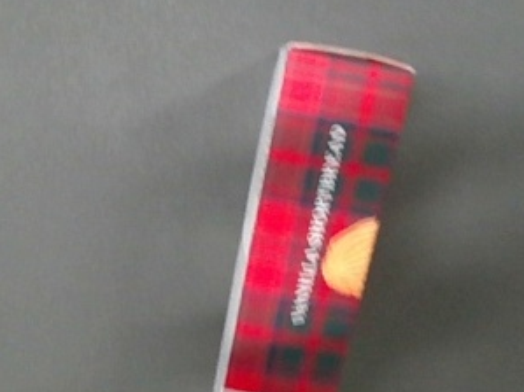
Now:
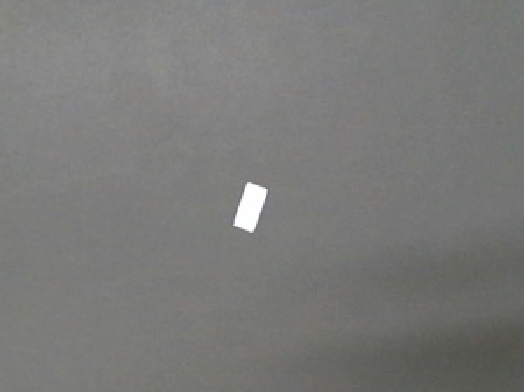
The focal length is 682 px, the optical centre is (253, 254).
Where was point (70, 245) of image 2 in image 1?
out of view
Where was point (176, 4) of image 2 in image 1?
[133, 9]
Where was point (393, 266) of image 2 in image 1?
out of view
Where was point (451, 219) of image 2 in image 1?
out of view
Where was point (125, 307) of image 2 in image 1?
out of view
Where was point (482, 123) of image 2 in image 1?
out of view
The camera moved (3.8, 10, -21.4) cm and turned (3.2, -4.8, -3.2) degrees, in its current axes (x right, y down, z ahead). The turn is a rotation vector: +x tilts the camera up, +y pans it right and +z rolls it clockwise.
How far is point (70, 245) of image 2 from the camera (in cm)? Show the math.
In image 1: out of view, so can't triangulate
Estimated depth ≈ 57.2 cm
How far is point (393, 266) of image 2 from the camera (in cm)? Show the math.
In image 1: out of view, so can't triangulate
Estimated depth ≈ 54.7 cm
